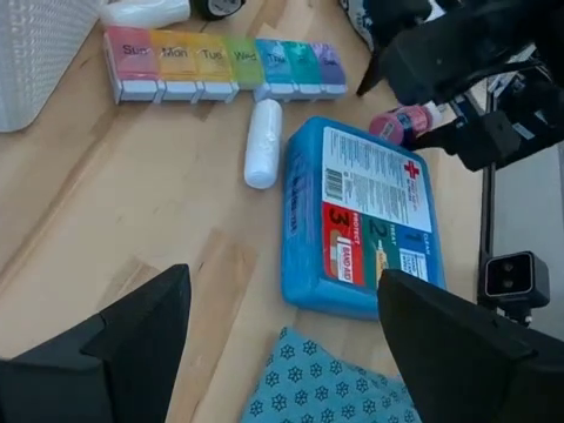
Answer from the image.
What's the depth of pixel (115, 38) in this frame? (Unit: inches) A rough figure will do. Close to 11 inches.
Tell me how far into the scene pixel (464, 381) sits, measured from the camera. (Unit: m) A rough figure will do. It's 0.07 meters away.
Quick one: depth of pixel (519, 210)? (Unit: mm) 2299 millimeters.
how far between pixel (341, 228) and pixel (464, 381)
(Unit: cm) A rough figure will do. Around 22 centimeters.
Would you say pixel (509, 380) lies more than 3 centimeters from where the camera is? Yes.
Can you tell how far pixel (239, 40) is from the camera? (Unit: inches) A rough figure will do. It's about 13 inches away.
